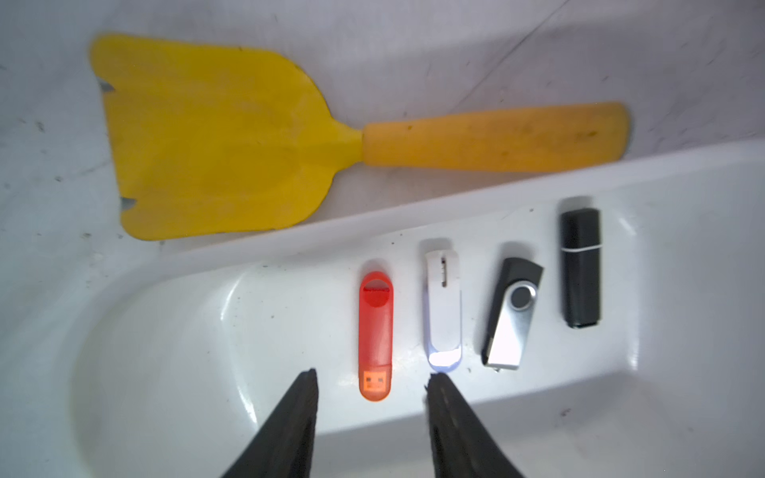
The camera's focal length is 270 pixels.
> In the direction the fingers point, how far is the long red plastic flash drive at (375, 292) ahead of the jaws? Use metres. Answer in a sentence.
Ignoring sideways offset, the long red plastic flash drive at (375, 292) is ahead of the fingertips along the gripper's axis by 0.045 m.
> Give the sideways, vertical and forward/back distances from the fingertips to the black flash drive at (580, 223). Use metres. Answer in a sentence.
Along the gripper's own axes, the black flash drive at (580, 223) is offset from the fingertips by 0.097 m right, 0.035 m up and 0.055 m forward.
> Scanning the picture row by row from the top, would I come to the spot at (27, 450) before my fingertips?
No.
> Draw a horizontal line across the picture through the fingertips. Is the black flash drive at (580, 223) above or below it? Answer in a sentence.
In the picture, the black flash drive at (580, 223) is above the fingertips.
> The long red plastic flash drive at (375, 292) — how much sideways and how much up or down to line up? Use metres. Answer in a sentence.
Relative to where the gripper currently aims, the long red plastic flash drive at (375, 292) lies 0.001 m left and 0.004 m up.
